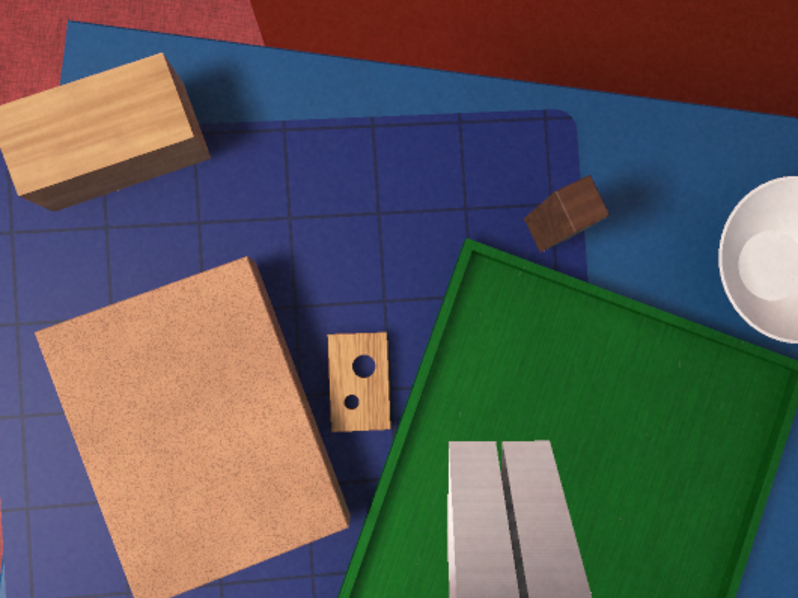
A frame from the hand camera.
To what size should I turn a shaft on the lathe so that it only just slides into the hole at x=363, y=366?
1.5 centimetres.
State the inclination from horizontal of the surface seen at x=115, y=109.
0 degrees.
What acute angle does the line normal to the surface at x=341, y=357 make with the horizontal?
90 degrees.
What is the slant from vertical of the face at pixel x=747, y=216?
42 degrees.
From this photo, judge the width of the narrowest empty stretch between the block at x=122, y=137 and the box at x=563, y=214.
20.7 centimetres.
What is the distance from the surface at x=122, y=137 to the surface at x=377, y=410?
22.1 centimetres.
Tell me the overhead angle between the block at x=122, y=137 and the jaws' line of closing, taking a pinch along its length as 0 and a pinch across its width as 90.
20 degrees.
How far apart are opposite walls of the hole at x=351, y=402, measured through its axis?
1.0 centimetres.
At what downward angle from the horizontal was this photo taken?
85 degrees.
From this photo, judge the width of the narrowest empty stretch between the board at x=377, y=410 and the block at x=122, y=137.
13.6 centimetres.
